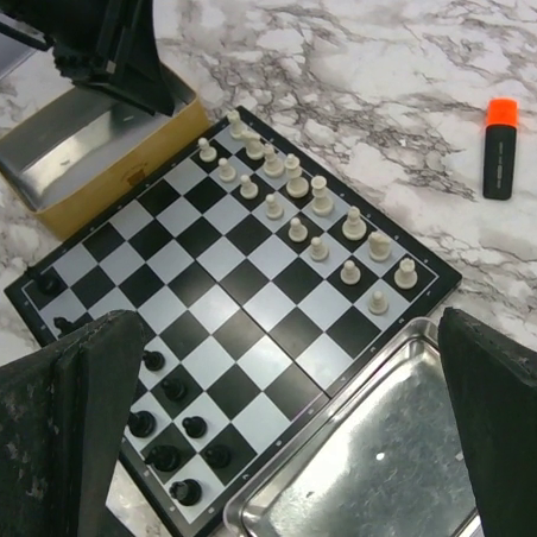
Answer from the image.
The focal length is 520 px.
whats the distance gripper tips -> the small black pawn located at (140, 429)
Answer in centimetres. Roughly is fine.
About 28 centimeters.
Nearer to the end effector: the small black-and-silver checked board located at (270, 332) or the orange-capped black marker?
The small black-and-silver checked board.
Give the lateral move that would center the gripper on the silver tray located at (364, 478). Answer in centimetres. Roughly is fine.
5 centimeters right.
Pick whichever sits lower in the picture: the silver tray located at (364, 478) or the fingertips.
The silver tray located at (364, 478).
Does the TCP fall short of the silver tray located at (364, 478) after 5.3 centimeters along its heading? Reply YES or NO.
NO.
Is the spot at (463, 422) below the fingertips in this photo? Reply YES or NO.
YES.
